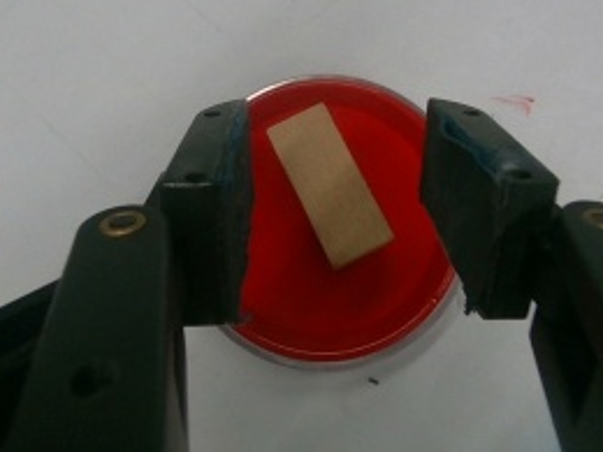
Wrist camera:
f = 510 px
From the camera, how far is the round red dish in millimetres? 130 mm
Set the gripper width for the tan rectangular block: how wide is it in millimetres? 15 mm
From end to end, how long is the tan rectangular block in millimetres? 35 mm
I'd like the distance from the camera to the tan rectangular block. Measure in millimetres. 112 mm
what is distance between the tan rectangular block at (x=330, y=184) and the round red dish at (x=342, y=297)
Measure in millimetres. 35 mm
